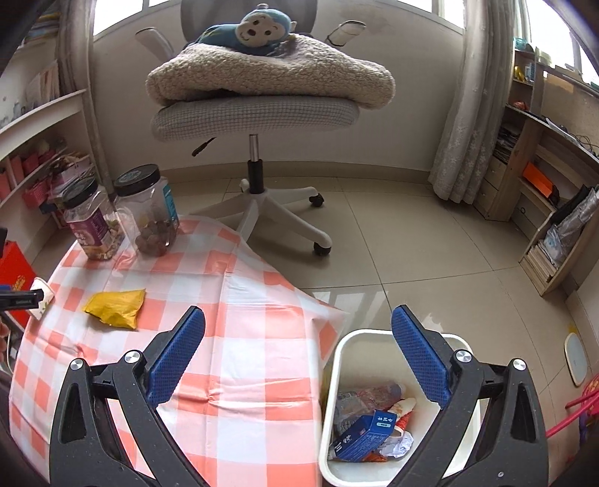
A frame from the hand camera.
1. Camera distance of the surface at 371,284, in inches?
28.5
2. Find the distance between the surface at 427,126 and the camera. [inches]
43.2
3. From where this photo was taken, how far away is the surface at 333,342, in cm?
38.4
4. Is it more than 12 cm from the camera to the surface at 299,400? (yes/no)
Yes.
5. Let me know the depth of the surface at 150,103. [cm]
87.9
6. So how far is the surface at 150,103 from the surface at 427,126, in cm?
159.0
